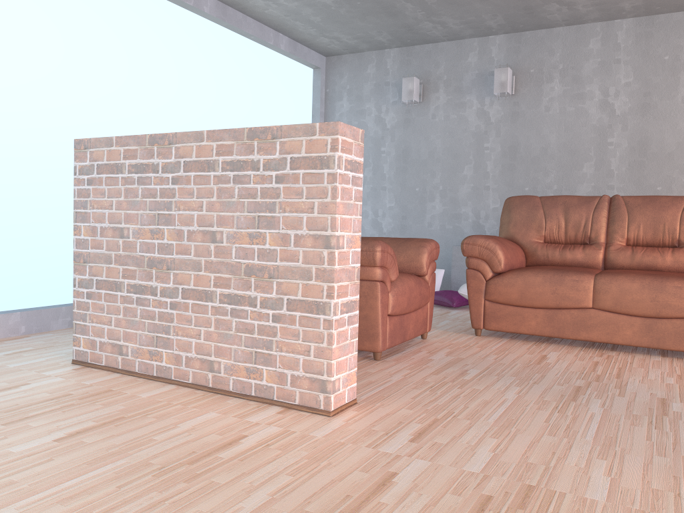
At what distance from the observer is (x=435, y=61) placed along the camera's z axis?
224 inches

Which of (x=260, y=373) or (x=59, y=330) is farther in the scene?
(x=59, y=330)

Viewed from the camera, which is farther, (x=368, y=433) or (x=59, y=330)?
(x=59, y=330)

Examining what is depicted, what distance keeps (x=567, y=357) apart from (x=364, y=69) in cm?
386

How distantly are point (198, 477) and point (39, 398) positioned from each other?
1.01 meters

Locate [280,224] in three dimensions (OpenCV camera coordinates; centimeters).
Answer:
(-23, -12, 222)

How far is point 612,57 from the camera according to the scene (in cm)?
497

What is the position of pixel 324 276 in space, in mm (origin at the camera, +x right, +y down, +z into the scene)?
(-61, 73, 2133)

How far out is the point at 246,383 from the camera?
2320 mm

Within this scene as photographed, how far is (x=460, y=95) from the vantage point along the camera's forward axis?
5597 millimetres

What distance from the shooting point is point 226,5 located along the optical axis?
4.86 m

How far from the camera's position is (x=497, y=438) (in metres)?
1.96

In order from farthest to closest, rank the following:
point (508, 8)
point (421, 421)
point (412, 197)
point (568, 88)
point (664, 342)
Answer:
point (412, 197), point (568, 88), point (508, 8), point (664, 342), point (421, 421)

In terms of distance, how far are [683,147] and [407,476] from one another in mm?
4275

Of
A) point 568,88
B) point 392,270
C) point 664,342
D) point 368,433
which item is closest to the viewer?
point 368,433

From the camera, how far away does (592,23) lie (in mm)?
5030

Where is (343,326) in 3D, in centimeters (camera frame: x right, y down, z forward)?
(1, 26, 219)

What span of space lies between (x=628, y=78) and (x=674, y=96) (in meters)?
0.38

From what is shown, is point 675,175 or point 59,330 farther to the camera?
point 675,175

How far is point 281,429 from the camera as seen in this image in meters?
1.99

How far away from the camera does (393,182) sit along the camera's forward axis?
5951 millimetres

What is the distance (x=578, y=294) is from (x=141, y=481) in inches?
109

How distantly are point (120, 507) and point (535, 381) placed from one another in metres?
1.93
